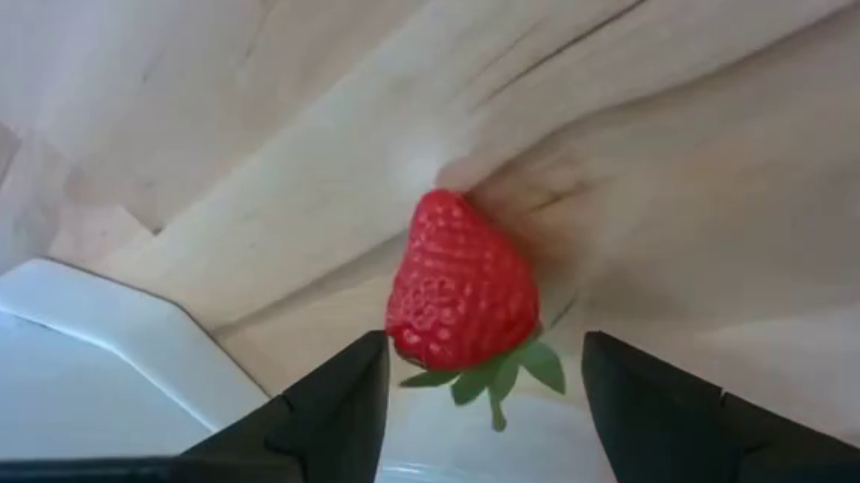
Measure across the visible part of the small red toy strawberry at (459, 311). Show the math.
Physical size ≈ 3.2 cm
Edges: (389, 334), (536, 288)
Size in pixels = √((536 − 389)² + (334 − 288)²) = 154 px
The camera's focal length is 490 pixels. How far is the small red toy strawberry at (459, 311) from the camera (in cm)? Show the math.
Depth = focal length × physical size ÷ size in pixels = 490 × 3.2 ÷ 154 = 10.2 cm
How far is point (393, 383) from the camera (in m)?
0.173
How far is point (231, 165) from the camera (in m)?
0.123
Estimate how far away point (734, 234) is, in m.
0.091
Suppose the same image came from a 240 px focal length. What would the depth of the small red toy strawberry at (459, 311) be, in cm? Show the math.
Depth = focal length × physical size ÷ size in pixels = 240 × 3.2 ÷ 154 = 5.0 cm
